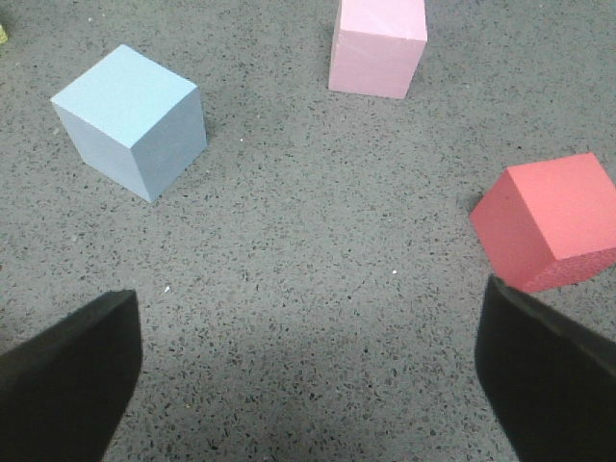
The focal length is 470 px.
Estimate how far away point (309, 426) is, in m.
0.26
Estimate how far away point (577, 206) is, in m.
0.27
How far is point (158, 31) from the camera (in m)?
0.40
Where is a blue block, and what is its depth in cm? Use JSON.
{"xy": [131, 115], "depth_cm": 27.4}
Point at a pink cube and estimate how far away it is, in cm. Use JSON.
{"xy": [544, 221], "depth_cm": 26.4}
